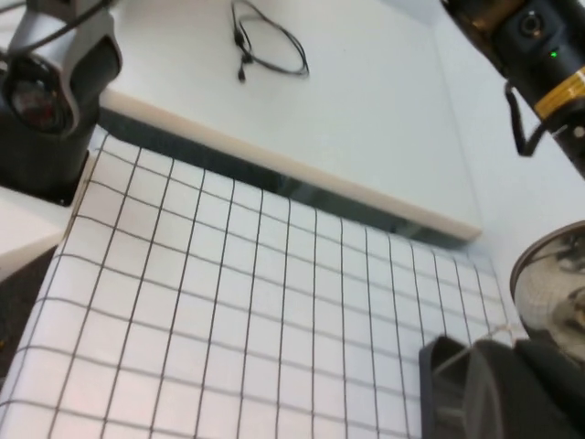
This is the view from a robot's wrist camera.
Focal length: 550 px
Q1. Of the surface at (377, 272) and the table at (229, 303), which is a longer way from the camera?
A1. the surface at (377, 272)

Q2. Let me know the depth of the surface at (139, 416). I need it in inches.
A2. approximately 19 in

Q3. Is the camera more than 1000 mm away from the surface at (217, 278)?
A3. no

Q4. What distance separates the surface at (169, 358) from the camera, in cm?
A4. approximately 53 cm

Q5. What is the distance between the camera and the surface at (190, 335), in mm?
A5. approximately 552 mm

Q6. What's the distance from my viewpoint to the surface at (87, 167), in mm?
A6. approximately 607 mm

